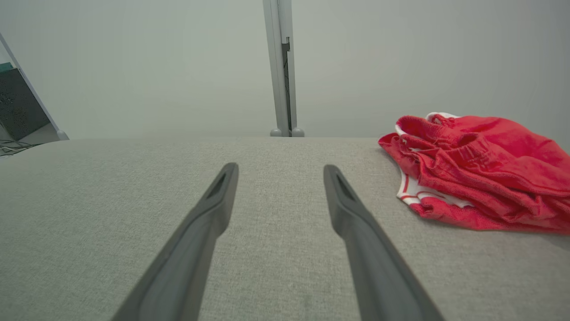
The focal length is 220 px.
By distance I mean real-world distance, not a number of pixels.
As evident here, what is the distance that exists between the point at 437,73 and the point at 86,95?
1.128 metres

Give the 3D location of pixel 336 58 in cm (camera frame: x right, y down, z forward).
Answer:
(13.7, -25.5, 55.9)

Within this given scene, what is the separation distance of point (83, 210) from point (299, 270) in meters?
0.273

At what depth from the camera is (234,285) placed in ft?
0.568

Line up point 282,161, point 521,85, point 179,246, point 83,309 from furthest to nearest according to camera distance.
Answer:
point 521,85, point 282,161, point 83,309, point 179,246

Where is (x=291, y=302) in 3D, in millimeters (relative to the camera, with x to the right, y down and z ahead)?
(6, 108, 160)

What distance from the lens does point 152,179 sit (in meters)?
0.301

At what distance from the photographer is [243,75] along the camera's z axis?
2.047ft

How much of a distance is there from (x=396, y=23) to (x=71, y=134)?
49.16 inches

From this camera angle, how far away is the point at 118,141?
0.447 m

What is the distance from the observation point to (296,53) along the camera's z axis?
1.875 ft

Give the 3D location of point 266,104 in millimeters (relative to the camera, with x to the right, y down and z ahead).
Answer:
(-53, -162, 660)

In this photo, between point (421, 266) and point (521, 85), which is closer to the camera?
point (421, 266)

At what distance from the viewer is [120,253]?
20.4 cm

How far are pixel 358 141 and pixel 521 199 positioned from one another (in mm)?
215

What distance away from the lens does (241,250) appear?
19.8 cm

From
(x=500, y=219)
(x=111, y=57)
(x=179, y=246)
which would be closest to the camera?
(x=179, y=246)

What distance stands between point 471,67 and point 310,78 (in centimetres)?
39.5

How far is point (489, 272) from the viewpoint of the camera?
166 millimetres

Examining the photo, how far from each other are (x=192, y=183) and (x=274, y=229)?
0.450 ft

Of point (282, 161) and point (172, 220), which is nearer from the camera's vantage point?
point (172, 220)

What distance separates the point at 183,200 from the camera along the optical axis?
0.260 meters
